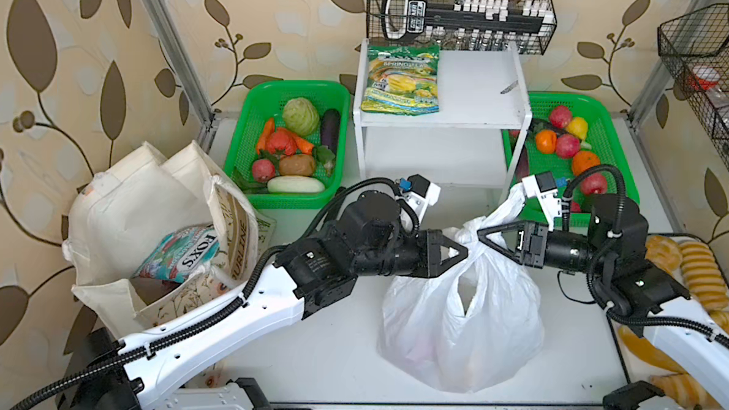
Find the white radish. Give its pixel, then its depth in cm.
(280, 184), 103.4 cm
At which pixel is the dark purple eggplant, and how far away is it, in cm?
(330, 135), 112.3 cm
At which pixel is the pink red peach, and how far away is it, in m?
(568, 146), 1.088 m
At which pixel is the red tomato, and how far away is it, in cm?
(282, 140), 108.5 cm
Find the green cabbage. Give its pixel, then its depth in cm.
(301, 116), 110.4 cm
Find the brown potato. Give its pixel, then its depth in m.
(290, 165), 1.045 m
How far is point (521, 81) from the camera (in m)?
0.786
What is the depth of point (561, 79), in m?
1.174
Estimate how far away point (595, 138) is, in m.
1.118
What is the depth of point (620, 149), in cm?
103.2
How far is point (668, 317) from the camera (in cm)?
53.6
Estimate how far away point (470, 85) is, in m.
0.805
